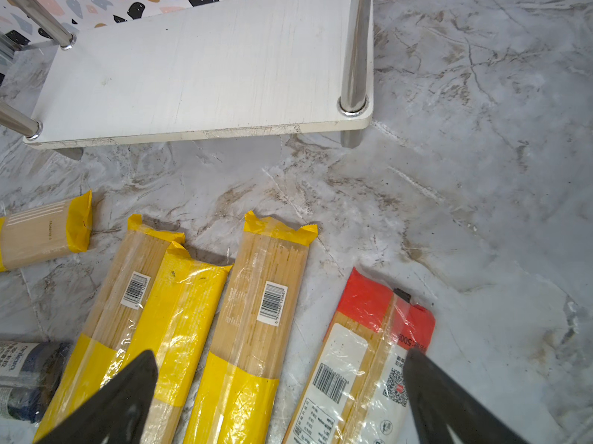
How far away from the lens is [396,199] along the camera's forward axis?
0.294 meters

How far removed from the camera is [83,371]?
27.7 centimetres

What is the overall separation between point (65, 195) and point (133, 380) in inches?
18.35

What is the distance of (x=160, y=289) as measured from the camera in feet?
0.939

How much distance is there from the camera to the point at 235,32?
0.321 m

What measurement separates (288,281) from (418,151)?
20.7 centimetres

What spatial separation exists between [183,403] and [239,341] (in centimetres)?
9.2

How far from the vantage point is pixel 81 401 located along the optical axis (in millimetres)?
268

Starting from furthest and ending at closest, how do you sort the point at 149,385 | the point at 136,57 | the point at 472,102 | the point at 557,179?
the point at 136,57
the point at 472,102
the point at 557,179
the point at 149,385

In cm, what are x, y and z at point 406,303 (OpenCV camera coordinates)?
(10.2, 7.1, 24.4)

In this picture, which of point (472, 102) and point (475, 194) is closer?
point (475, 194)

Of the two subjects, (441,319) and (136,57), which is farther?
(136,57)

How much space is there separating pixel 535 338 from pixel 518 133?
197 millimetres

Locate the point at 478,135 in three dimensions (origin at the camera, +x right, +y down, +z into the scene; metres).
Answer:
(0.203, -0.092, 0.296)

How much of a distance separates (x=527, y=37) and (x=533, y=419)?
0.381 metres

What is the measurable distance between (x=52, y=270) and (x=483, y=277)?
1.841ft

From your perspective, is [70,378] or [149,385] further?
[70,378]

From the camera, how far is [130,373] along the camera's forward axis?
77 mm

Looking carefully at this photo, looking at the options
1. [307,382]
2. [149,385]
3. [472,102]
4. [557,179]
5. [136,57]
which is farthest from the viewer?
[136,57]

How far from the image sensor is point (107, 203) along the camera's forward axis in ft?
1.212

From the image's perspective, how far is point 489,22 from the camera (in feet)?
1.089

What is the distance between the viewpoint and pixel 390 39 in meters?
0.354

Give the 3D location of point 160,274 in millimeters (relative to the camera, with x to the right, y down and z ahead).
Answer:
(-166, 59, 294)
